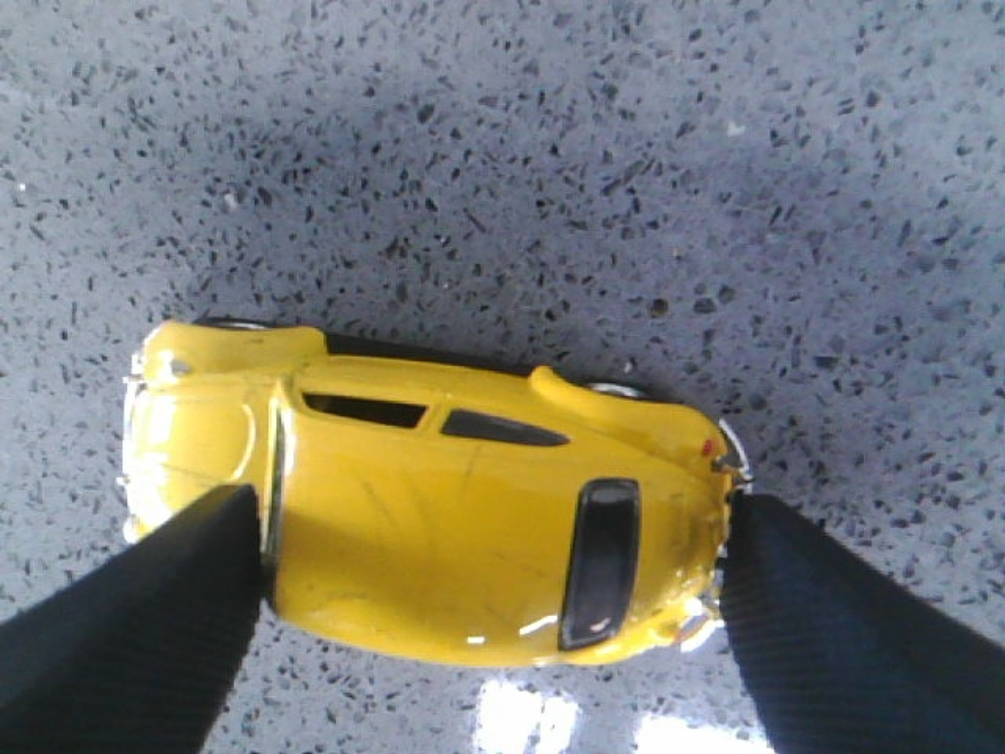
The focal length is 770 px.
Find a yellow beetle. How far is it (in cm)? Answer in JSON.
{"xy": [462, 511], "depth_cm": 10.4}
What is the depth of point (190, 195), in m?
0.15
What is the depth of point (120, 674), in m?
0.08
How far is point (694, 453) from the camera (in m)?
0.12
